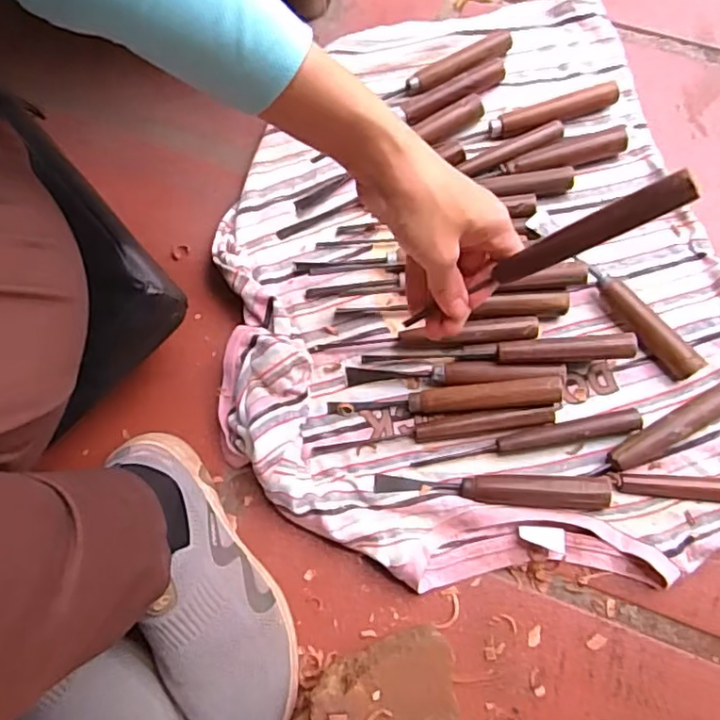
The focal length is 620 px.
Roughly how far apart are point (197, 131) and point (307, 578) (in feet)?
1.38

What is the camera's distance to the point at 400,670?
381 mm

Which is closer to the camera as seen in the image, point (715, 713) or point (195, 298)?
point (715, 713)

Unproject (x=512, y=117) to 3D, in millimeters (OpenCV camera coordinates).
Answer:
(140, -223, 568)

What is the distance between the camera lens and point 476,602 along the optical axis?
17.93 inches

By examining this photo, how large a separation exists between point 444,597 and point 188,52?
388 mm

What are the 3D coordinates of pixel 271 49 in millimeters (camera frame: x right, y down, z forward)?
(-41, -144, 287)

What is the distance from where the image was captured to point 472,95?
1.874 feet

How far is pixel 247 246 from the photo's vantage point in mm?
542

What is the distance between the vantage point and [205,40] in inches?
11.18

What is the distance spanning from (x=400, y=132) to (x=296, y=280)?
23.4 cm

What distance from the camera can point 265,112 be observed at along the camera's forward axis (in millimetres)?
326

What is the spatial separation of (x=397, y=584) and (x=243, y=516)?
0.423ft

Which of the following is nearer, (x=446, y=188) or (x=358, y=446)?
(x=446, y=188)

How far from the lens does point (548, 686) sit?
43.9 cm

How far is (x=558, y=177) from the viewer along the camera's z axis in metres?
0.54

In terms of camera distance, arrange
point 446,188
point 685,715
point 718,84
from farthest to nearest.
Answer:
point 718,84 → point 685,715 → point 446,188

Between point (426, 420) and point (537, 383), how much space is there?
9.1 cm

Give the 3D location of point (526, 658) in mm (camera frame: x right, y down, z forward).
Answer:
(120, 215, 445)

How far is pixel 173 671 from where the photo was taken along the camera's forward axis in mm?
407

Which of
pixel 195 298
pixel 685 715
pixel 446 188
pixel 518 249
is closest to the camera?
pixel 446 188

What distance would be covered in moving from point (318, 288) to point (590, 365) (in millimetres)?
236

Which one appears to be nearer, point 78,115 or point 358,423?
point 358,423
